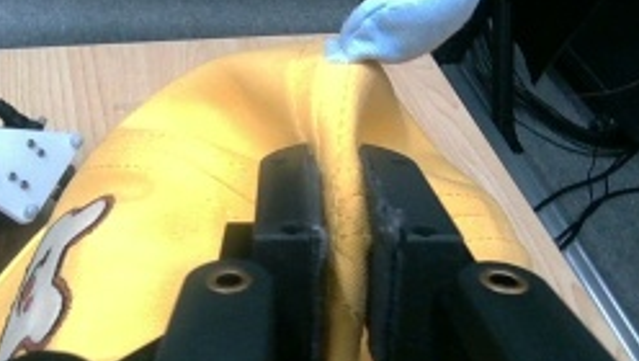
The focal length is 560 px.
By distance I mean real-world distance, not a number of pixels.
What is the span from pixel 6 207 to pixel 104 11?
1297 mm

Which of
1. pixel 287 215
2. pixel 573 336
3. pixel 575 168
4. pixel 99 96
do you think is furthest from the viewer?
pixel 575 168

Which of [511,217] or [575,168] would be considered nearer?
[511,217]

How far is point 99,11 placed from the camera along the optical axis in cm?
139.8

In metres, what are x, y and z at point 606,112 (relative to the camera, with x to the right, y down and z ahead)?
(0.761, -0.183, 1.544)

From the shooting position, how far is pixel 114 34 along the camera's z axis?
4.486 feet

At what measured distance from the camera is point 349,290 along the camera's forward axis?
0.090m

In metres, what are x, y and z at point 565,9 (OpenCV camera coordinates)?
(0.569, -0.399, 1.337)

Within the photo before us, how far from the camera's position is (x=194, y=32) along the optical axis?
4.719ft

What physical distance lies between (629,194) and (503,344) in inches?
65.77

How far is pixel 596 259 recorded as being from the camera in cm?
137.0

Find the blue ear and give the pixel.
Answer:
(410, 9)

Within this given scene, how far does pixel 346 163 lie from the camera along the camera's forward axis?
3.97 inches

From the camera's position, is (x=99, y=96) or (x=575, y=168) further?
(x=575, y=168)

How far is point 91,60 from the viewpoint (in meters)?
0.490

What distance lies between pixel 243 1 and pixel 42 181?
54.62 inches

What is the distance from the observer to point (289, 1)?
1.622 metres

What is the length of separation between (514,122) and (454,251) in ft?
5.043
